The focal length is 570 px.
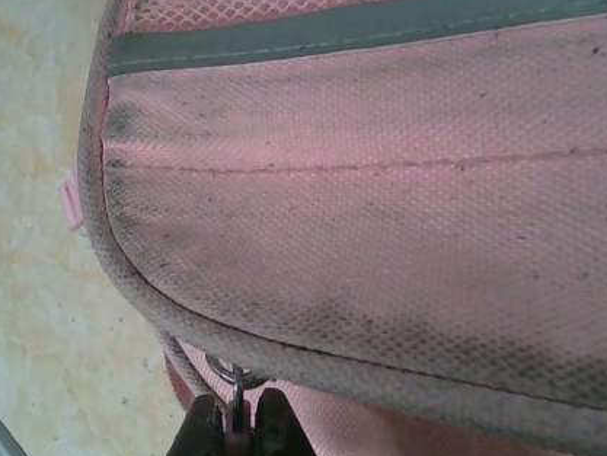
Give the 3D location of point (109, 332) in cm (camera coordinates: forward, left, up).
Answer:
(27.4, 9.6, -5.2)

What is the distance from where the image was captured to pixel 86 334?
0.28m

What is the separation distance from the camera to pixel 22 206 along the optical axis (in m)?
0.31

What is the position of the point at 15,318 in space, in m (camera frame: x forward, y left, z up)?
(0.310, 0.165, -0.052)

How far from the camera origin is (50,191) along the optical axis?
29.8 cm

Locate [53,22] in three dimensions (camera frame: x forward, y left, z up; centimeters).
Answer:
(30.1, 13.9, 11.5)

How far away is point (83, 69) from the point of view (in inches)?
11.33

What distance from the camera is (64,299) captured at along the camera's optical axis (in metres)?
0.29

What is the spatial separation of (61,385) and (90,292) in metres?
0.06

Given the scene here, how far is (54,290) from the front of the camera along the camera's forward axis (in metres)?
0.29

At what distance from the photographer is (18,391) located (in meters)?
0.31

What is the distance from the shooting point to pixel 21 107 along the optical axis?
12.31 inches

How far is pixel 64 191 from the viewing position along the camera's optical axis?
0.961 feet
